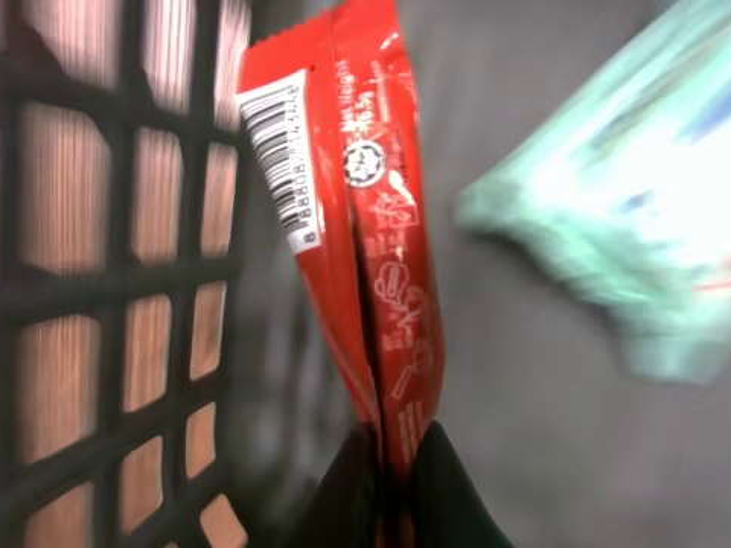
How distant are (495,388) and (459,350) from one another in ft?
0.054

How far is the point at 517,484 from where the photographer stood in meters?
0.153

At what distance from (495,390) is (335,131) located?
9.8cm

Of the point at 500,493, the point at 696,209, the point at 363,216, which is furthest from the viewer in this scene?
the point at 500,493

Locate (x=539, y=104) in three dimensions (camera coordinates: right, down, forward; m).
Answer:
(0.050, -0.049, 0.139)

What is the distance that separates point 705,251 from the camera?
0.133m

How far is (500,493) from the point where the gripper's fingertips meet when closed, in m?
0.079

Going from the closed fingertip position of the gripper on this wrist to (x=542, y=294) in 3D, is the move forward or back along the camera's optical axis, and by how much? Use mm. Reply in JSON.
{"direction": "forward", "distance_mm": 50}

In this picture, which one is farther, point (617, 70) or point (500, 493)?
point (500, 493)

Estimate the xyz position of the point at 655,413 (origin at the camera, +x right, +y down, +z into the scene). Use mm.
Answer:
(87, 42, 141)

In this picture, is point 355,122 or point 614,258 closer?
point 355,122

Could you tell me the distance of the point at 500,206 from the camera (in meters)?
0.145

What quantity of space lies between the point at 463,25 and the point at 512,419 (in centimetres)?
11.9

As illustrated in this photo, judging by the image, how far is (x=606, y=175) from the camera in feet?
0.447

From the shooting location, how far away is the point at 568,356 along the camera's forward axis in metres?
0.145

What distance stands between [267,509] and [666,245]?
147 mm

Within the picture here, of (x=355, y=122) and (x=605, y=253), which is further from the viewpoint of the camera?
(x=605, y=253)

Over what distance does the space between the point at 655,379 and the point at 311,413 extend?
0.105 meters

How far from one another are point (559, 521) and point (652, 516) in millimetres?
28

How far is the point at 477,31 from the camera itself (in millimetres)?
141

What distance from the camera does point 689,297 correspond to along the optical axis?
5.34 inches

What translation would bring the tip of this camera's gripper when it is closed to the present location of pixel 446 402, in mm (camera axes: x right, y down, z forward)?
(20, 7, 60)

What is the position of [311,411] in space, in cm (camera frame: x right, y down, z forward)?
(-1.7, 4.3, 15.6)

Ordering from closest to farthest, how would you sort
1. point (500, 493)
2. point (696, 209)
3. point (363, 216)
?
1. point (363, 216)
2. point (696, 209)
3. point (500, 493)

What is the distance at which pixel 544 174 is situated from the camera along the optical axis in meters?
0.141

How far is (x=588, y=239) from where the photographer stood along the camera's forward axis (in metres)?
0.140

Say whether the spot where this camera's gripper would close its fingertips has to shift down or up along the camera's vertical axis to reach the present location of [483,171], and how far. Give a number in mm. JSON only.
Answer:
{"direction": "up", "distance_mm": 65}
